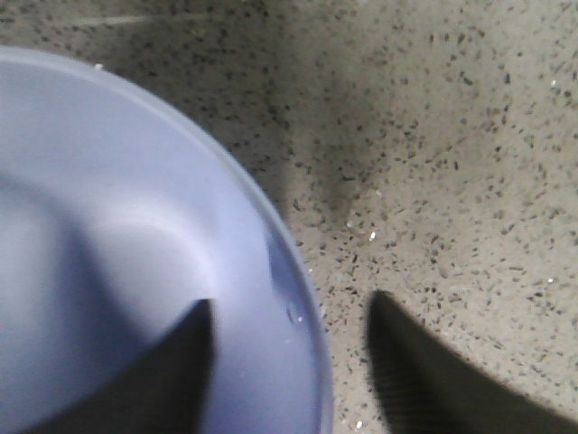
Prompt: In this picture, how far from the camera is the spot at pixel (234,186)?
A) 14.7 cm B) 8.7 cm C) 5.2 cm D) 3.1 cm
Response: A) 14.7 cm

Prompt: What distance is the spot at pixel (475,400) from the camera at?
A) 11.8 cm B) 7.6 cm
Response: B) 7.6 cm

Prompt: I'd like to know which is nearer the camera: the spot at pixel (160,388) or the spot at pixel (507,127).
A) the spot at pixel (507,127) B) the spot at pixel (160,388)
Response: B) the spot at pixel (160,388)

Prompt: What is the Euclidean distance between the spot at pixel (475,400) and the spot at pixel (3,158)?
A) 8.3 cm B) 14.6 cm
Response: B) 14.6 cm

Prompt: I need the actual distance from the spot at pixel (47,312) to the spot at pixel (234,186), not the on-screen one.
A) 2.4 cm B) 1.3 cm C) 8.4 cm D) 4.5 cm
Response: C) 8.4 cm

Prompt: Compute the depth of the spot at pixel (47,312) in camera coordinates.
A) 16.1 cm B) 8.7 cm C) 4.7 cm
Response: A) 16.1 cm

